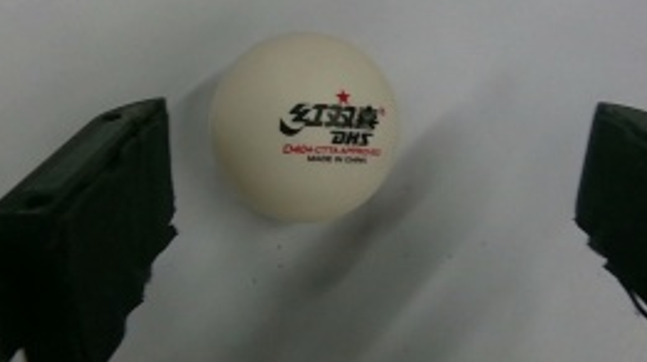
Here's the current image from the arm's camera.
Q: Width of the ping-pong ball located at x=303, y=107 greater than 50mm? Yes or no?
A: No
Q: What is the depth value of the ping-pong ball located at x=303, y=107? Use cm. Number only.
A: 10
